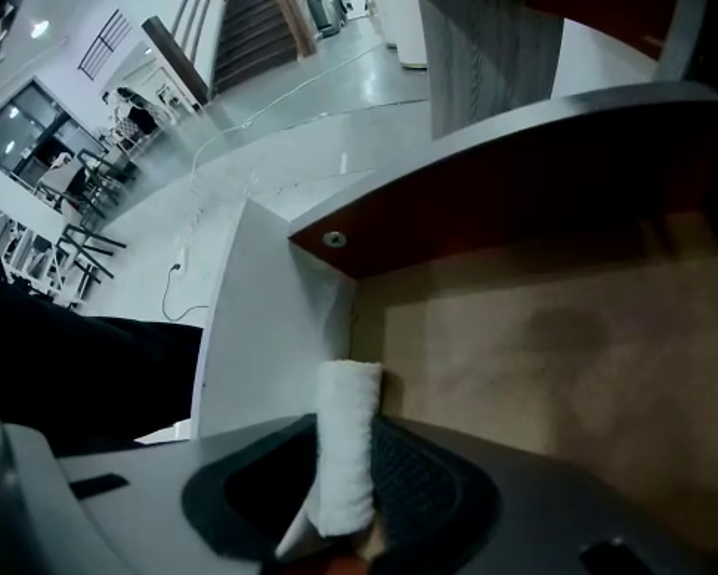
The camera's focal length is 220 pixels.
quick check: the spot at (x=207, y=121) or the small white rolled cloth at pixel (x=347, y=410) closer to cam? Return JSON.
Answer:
{"answer": "small white rolled cloth at pixel (x=347, y=410)"}
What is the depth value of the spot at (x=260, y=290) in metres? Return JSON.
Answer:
{"answer_m": 0.103}
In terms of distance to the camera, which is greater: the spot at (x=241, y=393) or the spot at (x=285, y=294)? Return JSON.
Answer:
{"answer": "spot at (x=285, y=294)"}
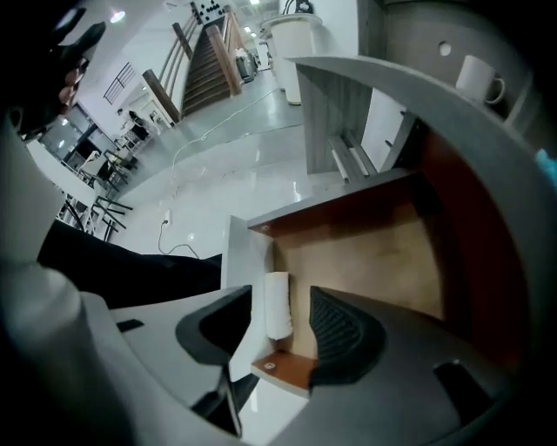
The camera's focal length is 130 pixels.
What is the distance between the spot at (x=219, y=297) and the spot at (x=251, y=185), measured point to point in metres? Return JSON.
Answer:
{"answer_m": 1.012}
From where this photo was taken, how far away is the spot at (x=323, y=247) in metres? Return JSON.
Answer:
{"answer_m": 0.167}
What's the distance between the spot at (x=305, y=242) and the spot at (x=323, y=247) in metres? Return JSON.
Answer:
{"answer_m": 0.027}
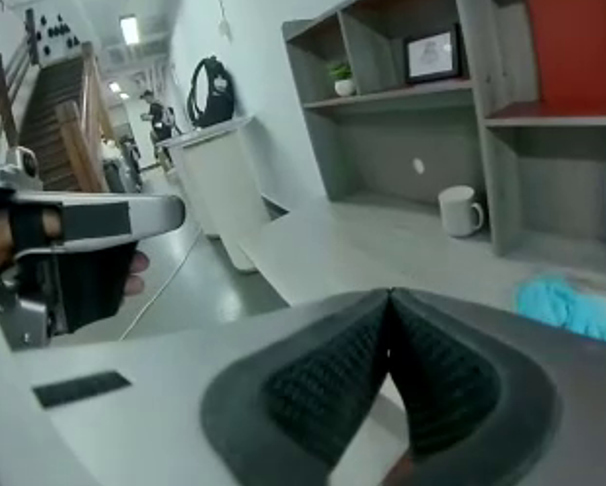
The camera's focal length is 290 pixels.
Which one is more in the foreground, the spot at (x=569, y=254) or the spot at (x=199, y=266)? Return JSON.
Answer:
{"answer": "spot at (x=569, y=254)"}
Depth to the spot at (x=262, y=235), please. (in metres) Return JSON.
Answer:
{"answer_m": 0.961}
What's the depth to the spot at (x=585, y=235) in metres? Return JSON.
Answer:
{"answer_m": 0.411}
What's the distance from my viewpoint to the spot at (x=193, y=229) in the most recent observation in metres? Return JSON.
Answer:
{"answer_m": 2.597}
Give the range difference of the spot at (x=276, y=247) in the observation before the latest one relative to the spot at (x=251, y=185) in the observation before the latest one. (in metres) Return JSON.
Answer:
{"answer_m": -0.786}
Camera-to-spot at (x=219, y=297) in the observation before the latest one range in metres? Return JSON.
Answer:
{"answer_m": 0.069}
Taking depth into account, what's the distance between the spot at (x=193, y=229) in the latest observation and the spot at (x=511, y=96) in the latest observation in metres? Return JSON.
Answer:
{"answer_m": 2.564}
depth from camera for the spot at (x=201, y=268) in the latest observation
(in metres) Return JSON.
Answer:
{"answer_m": 1.930}
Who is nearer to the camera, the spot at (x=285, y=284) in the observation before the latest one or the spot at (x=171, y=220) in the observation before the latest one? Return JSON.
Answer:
{"answer": "spot at (x=285, y=284) in the observation before the latest one"}
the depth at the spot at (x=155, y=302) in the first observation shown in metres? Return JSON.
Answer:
{"answer_m": 0.978}
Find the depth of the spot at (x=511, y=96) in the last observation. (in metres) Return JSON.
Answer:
{"answer_m": 0.387}
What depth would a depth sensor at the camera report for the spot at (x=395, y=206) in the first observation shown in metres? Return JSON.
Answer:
{"answer_m": 0.089}
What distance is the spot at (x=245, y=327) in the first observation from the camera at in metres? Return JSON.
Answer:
{"answer_m": 0.093}
